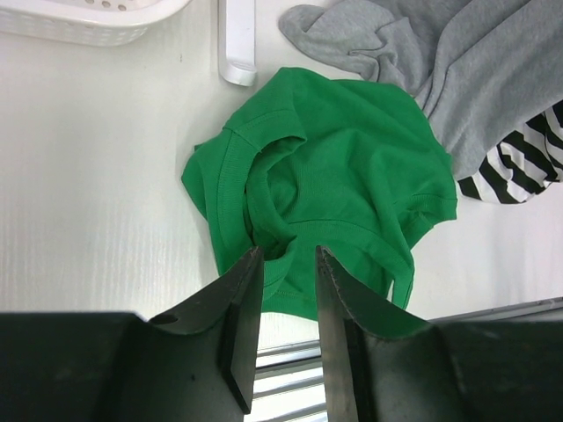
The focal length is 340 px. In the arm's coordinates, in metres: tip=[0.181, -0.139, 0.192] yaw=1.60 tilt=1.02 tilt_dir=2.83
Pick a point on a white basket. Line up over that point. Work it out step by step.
White basket: pixel (79, 18)
Spot straight below the gripper: (194, 245)
Offset right in the picture ≈ -0.088 m
Offset up in the picture ≈ 0.136 m
Picture right, in the arm's axes = (cos(yaw), sin(yaw)) = (cos(1.60), sin(1.60)) = (-0.029, 1.000)
Picture up, in the arm's axes = (-sin(yaw), cos(yaw)) = (-1.000, -0.029)
Move = offset right · picture right + offset up · picture up = -0.088 · (-0.029, 1.000) + 0.136 · (-1.000, -0.029) = (-0.133, -0.092) m
Goal = tip + move = (0.181, -0.139) + (-0.133, -0.092) = (0.048, -0.231) m
Distance to move = √((-0.133)² + (-0.092)²) = 0.162 m
Lined up already (within 0.02 m)? 0.162 ≥ 0.02, so no
